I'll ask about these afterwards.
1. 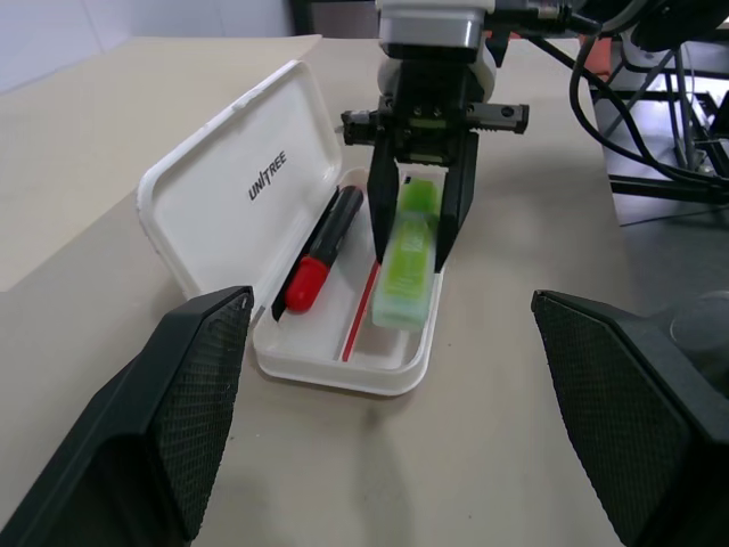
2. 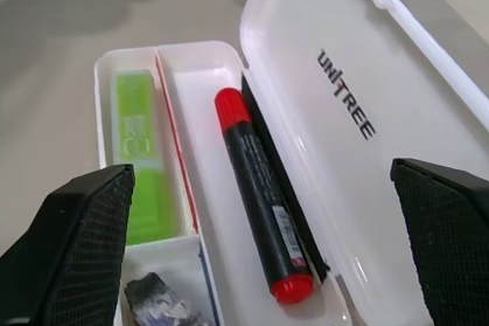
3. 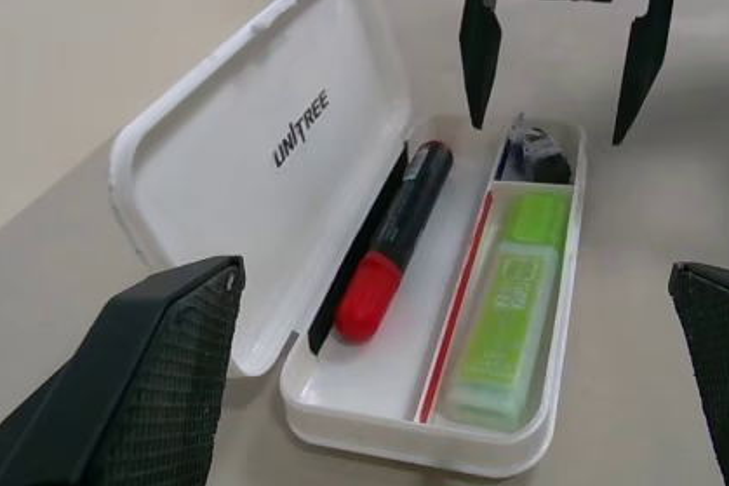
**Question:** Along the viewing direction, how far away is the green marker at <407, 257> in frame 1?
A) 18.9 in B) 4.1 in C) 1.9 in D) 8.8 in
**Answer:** D) 8.8 in

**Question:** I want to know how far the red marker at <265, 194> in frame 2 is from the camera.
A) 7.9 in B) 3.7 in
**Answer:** A) 7.9 in

